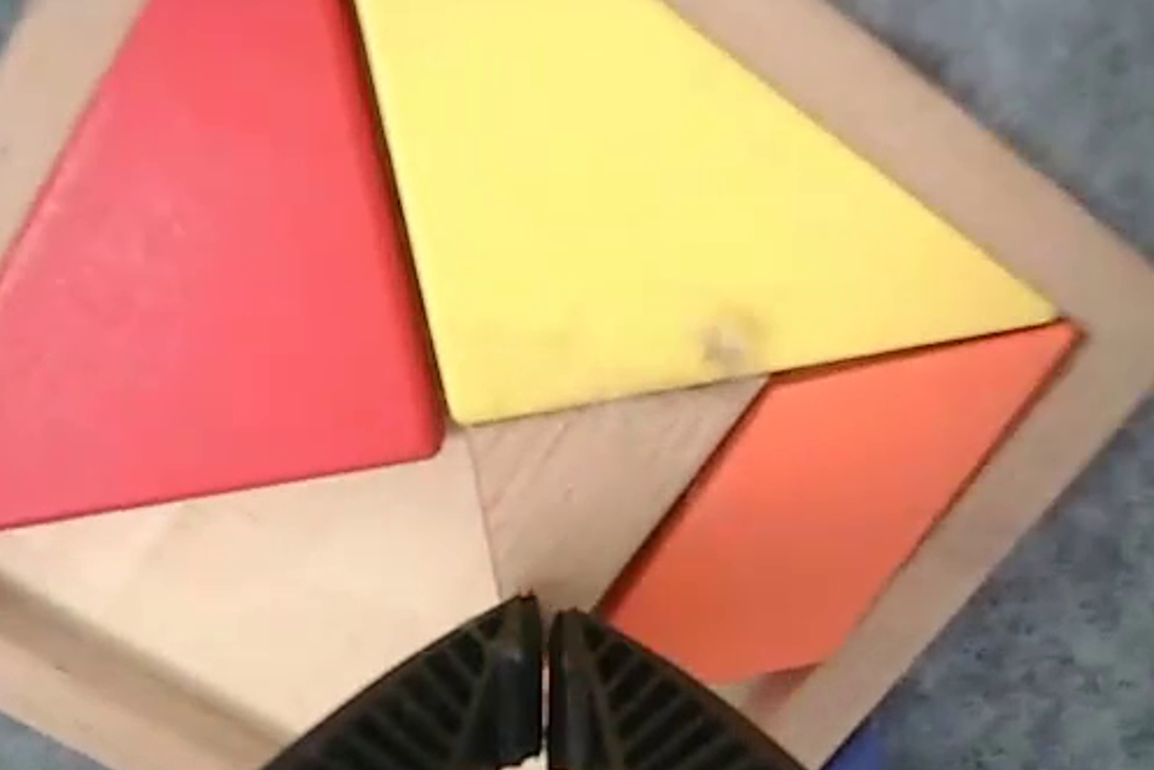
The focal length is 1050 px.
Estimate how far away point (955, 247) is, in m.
0.12
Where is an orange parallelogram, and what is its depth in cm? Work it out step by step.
Pixel: (838, 501)
Opposite edges: (753, 404), (923, 537)
Size in the image = sqrt((923 - 753)^2 + (537 - 404)^2) = 216 px
Real size: about 2.7 cm
Distance from the camera = focal length * real size / size in the image = 1050 * 2.7 / 216 = 13.1 cm
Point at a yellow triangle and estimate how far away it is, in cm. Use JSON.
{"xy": [606, 187], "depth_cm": 11.5}
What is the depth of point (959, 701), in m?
0.15
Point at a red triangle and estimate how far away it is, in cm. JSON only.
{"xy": [189, 303], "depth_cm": 11.7}
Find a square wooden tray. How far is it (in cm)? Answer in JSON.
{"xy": [1115, 385], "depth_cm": 12.4}
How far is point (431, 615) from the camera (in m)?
0.14
